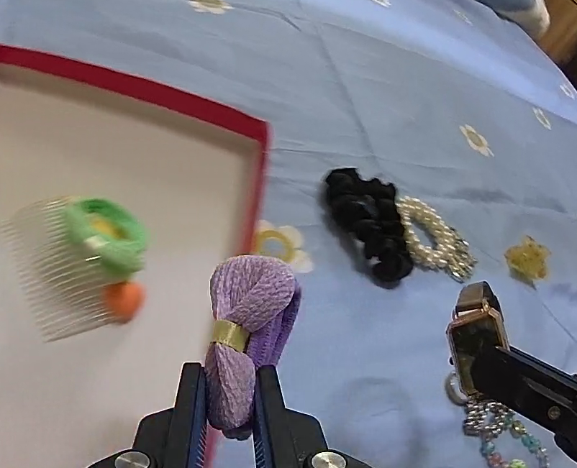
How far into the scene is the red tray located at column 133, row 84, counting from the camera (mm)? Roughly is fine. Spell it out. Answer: two hundred seventy-seven millimetres
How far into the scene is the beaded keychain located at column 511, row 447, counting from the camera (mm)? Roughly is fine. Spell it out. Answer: two hundred fifty millimetres
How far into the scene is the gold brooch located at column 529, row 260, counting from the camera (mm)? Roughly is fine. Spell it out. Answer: three hundred sixty-one millimetres
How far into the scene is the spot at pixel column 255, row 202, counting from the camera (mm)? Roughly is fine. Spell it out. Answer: two hundred fifty-five millimetres
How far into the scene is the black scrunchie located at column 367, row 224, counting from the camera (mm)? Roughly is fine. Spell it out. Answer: two hundred eighty-five millimetres
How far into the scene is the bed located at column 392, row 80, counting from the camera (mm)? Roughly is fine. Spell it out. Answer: four hundred seventy-one millimetres
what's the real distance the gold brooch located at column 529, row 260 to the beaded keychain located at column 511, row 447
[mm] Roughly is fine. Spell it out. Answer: one hundred seventy-five millimetres
